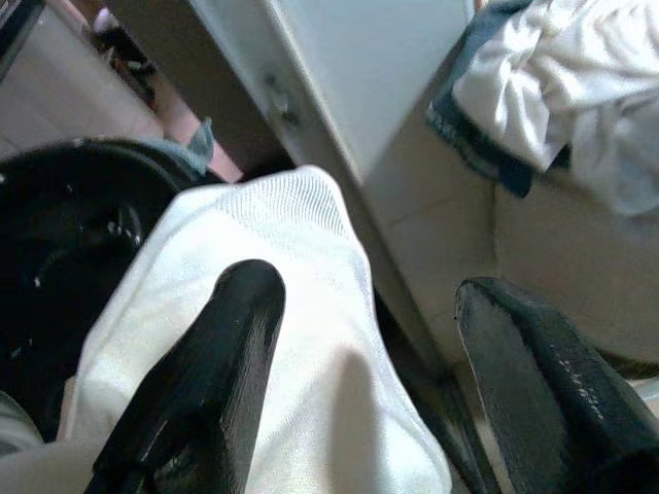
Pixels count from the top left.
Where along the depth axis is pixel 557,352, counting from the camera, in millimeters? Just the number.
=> 66
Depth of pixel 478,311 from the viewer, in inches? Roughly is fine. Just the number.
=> 4
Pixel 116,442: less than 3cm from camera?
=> No.
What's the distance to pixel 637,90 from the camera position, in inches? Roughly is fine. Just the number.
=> 9
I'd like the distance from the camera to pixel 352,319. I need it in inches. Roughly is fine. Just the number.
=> 6
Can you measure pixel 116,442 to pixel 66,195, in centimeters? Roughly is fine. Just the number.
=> 24
